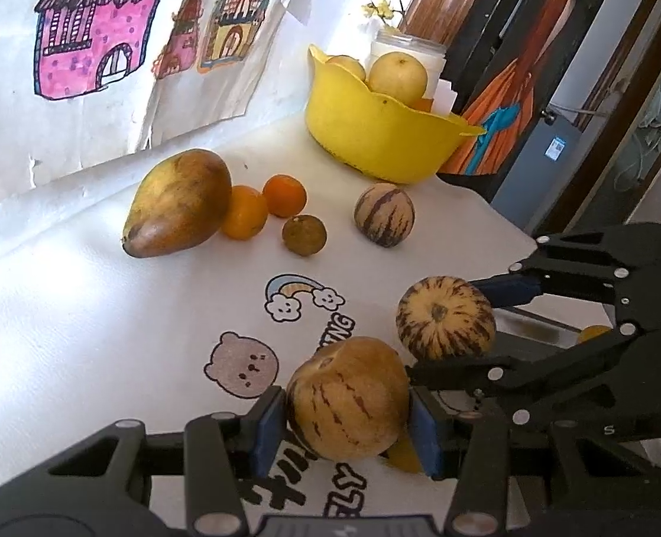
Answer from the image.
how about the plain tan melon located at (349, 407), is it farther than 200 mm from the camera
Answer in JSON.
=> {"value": false}
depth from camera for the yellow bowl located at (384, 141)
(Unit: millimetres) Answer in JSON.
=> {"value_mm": 417}
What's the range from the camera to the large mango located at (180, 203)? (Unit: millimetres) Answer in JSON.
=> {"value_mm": 211}
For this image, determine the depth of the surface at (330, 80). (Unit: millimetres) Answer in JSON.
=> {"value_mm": 412}
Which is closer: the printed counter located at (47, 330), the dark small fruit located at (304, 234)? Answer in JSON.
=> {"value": "printed counter"}
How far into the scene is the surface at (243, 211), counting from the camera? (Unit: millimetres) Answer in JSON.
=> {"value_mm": 259}
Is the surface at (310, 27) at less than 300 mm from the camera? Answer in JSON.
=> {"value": false}
